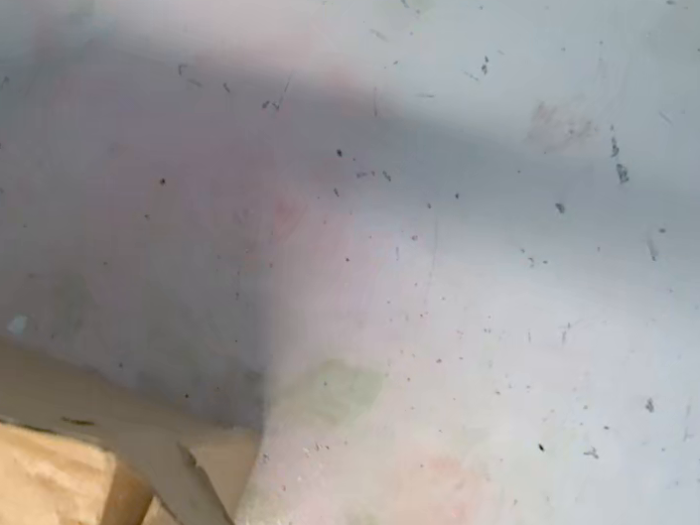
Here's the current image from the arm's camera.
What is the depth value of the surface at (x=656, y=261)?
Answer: about 35.3cm
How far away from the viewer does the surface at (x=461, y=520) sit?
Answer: about 32.4cm
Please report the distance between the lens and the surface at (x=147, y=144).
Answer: about 35.7cm
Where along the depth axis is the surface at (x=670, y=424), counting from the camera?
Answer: about 33.7cm
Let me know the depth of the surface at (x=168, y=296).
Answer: about 34.0cm
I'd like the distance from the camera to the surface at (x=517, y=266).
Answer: about 35.0cm
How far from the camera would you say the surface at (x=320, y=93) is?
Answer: about 36.6cm
